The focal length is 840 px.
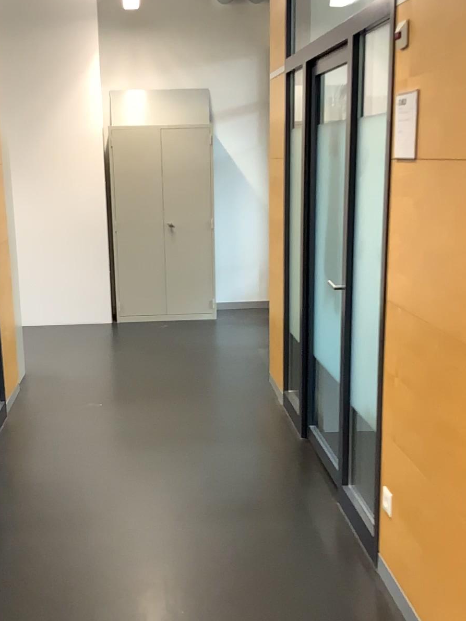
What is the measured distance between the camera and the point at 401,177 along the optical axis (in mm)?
2871

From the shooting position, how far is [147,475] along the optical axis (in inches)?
166

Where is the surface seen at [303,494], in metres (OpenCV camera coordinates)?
(0.34, 0.88, 3.98)

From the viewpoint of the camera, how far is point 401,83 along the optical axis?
280 cm

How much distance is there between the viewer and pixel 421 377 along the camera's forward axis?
2.73m

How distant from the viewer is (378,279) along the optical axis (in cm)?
319

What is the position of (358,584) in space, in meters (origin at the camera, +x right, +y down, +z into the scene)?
(0.47, 1.03, 3.14)

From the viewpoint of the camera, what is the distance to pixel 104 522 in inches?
145

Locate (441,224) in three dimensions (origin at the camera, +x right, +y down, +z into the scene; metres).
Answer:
(0.61, -0.25, 2.51)

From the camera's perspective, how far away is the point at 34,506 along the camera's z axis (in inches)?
151

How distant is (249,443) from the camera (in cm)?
469

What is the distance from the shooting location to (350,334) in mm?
3721
